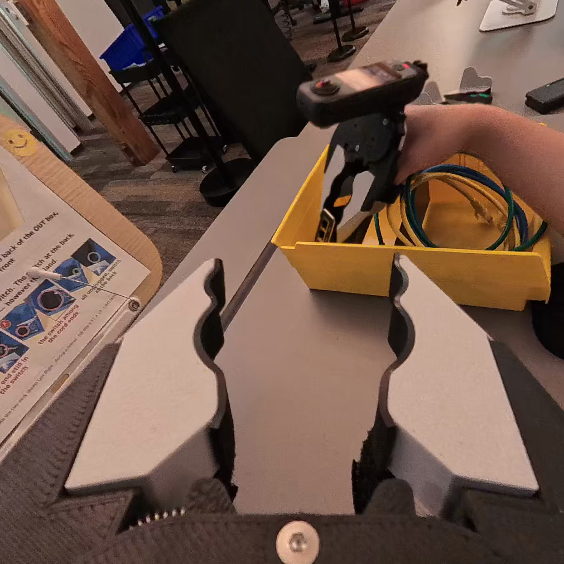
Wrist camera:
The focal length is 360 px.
### If I'm looking through this camera, how far away is point [95, 70]?
(A) 2.64 meters
(B) 11.08 meters
(C) 22.70 meters
(D) 5.41 meters
(A) 2.64 meters

### is point [563, 32] nearer to camera compared to point [93, 91]
(A) No
(B) Yes
(B) Yes

### Is point [524, 464] or point [63, 151] the nearer one?
(A) point [524, 464]
(B) point [63, 151]
(A) point [524, 464]

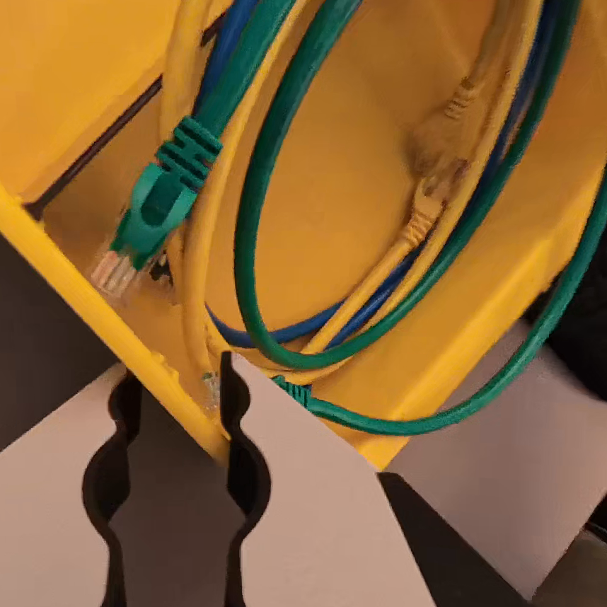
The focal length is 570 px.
### If I'm looking through this camera, how far away is point [406, 155]?
(A) 0.49 meters
(B) 1.65 meters
(C) 0.90 meters
(D) 0.27 meters
(D) 0.27 meters

### is point [334, 298] nearer to camera compared to point [176, 463]
(A) No
(B) Yes
(A) No

### Is point [276, 369] or point [73, 426] the nearer one?
(A) point [276, 369]
(B) point [73, 426]
(B) point [73, 426]

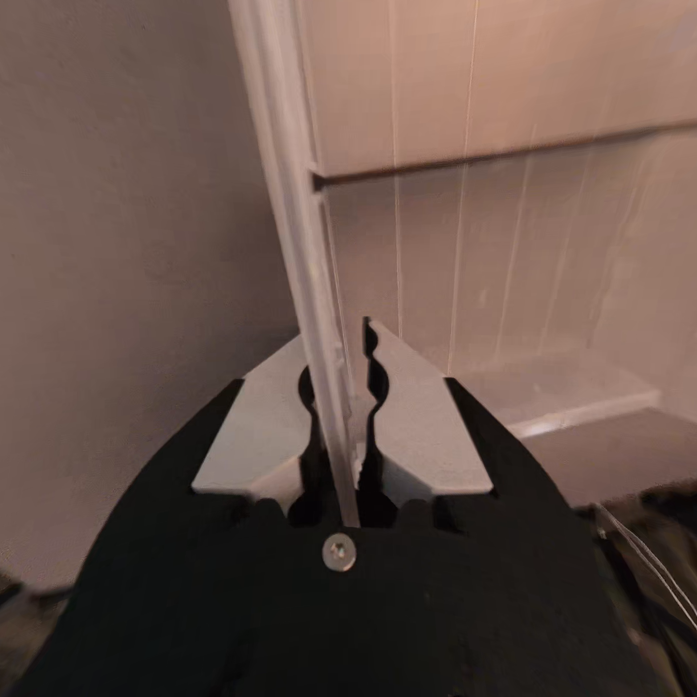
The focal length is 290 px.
### If I'm looking through this camera, how far away is the white slatted box located at [490, 245]?
(A) 0.02 meters
(B) 0.08 meters
(C) 0.04 meters
(D) 0.16 meters
(D) 0.16 meters

### is point [38, 234] nearer to camera compared to point [170, 688]
(A) No
(B) Yes
(A) No

### Is point [411, 353] or point [317, 366] the nearer one?
(A) point [317, 366]
(B) point [411, 353]
(A) point [317, 366]

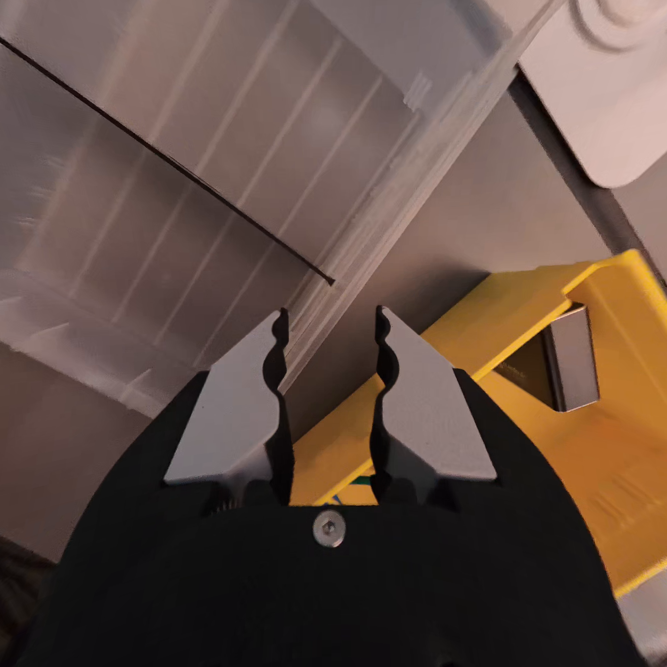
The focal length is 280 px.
### If I'm looking through this camera, how far away is the switch located at [570, 361]?
(A) 0.34 meters
(B) 0.16 meters
(B) 0.16 meters

### is the yellow bin located at [469, 332] nearer to camera compared to point [644, 444]
(A) Yes
(B) No
(A) Yes

### Is point [57, 84] or point [47, 309] the nearer one?
(A) point [47, 309]
(B) point [57, 84]
(B) point [57, 84]

